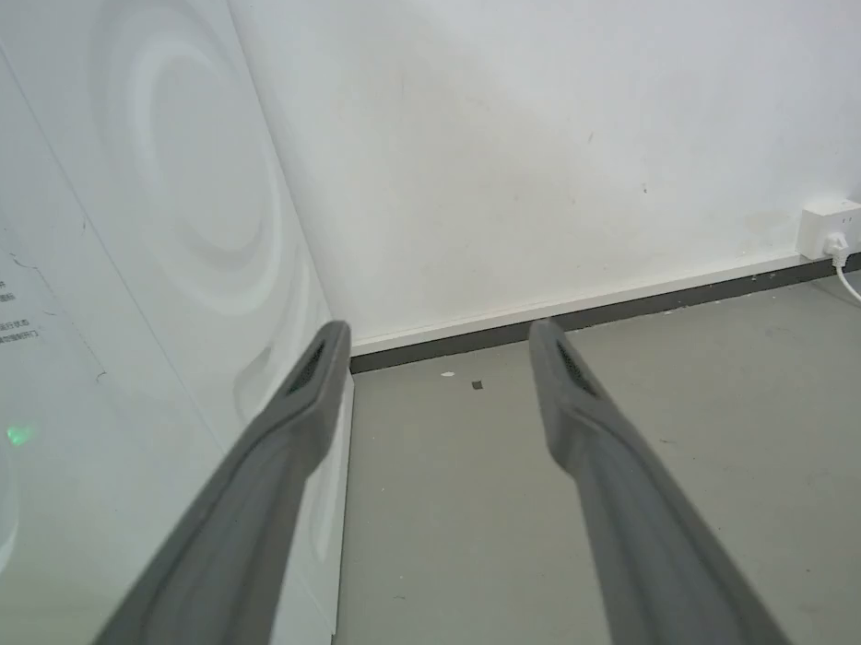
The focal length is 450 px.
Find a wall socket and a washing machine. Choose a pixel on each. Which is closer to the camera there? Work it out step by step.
Wall socket: at (828, 215), depth: about 77.2 cm
Washing machine: at (87, 311), depth: about 22.6 cm
Comparison: 22.6 < 77.2
Closer to the camera: washing machine
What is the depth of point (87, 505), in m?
0.274
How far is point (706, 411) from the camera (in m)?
0.660
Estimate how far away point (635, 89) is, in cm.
67.8
